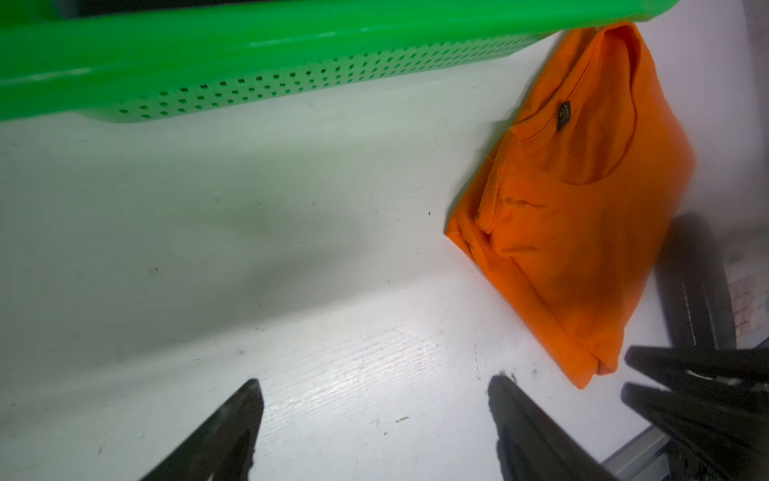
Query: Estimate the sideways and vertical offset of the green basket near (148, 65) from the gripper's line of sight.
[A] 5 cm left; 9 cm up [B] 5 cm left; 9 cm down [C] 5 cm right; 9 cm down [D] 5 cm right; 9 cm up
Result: [A] 5 cm left; 9 cm up
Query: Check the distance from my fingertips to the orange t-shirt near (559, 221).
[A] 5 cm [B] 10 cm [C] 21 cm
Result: [C] 21 cm
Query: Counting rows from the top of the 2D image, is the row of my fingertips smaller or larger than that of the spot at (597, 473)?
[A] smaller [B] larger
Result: [A] smaller
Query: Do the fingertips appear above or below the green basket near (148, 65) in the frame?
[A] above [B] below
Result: [B] below
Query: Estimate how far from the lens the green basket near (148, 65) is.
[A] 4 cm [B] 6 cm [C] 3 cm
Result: [B] 6 cm
